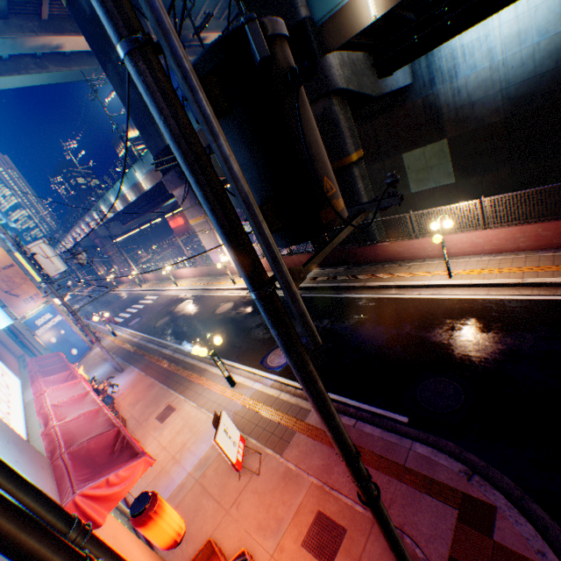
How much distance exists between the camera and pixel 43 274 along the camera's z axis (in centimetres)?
1343

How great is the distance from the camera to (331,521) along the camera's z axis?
5.47 meters

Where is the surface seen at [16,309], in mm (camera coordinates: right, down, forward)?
(-16606, 1845, 17625)

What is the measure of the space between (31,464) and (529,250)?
1402cm

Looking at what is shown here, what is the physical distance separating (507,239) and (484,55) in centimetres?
1278

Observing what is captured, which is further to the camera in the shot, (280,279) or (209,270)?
(209,270)

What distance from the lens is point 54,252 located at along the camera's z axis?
43.0 ft

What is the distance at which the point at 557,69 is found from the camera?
14383 mm

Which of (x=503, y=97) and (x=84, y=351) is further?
(x=84, y=351)

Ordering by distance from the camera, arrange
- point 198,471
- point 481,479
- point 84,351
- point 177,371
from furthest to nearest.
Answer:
point 84,351 → point 177,371 → point 198,471 → point 481,479

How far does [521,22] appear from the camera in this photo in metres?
14.2

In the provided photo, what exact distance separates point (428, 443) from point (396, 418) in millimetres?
899

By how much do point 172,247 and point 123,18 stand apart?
6304 cm

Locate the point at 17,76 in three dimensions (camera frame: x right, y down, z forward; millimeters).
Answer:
(-24671, -19152, 26359)

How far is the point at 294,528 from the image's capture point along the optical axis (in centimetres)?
563

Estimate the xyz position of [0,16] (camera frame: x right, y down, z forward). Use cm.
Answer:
(-2165, -2043, 2169)

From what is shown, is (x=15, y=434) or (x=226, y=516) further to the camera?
(x=226, y=516)

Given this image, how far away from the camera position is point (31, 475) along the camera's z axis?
3.47 metres

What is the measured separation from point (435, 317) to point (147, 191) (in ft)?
98.0

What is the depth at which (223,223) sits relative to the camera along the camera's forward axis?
2.09m

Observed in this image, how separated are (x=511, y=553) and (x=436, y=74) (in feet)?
72.6

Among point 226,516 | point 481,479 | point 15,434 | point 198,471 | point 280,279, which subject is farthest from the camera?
point 198,471

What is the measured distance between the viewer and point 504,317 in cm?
817
